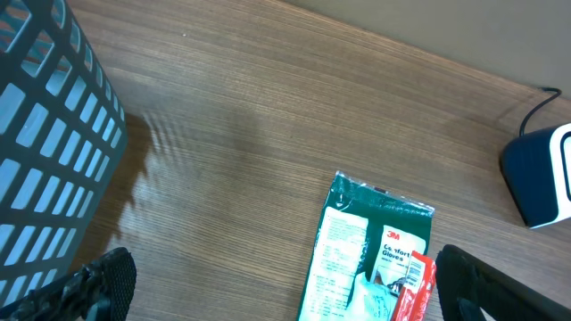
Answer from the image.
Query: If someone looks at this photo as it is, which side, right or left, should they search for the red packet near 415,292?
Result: right
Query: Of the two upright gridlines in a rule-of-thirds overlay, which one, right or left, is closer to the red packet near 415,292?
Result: right
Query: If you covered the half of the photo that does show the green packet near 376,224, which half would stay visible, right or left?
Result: left
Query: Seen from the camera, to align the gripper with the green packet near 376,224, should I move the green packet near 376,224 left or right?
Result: left
